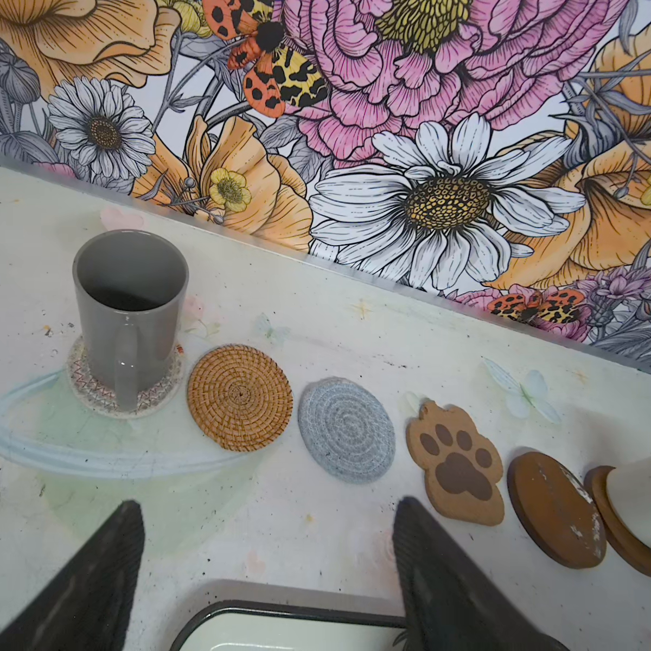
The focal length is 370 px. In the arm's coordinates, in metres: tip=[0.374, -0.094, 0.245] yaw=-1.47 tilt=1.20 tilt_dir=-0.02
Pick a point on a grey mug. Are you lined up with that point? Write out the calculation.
Grey mug: pixel (129, 316)
Spot straight below the gripper: (169, 609)
Gap right in the image ≈ -0.063 m
Gap up in the image ≈ 0.140 m
Image right, in the arm's axes = (cos(yaw), sin(yaw)) = (cos(-1.47), sin(-1.47)) = (0.101, -0.995)
Image up, in the arm's axes = (-sin(yaw), cos(yaw)) = (0.995, 0.101)
Move = gap right * image right + gap up * image up = -0.063 * (0.101, -0.995) + 0.140 * (0.995, 0.101) = (0.133, 0.077) m
Target = tip + move = (0.374, -0.094) + (0.133, 0.077) = (0.507, -0.017) m
Distance to move = sqrt(0.133^2 + 0.077^2) = 0.154 m
Lined up (within 0.02 m)? 0.154 >= 0.02, so no
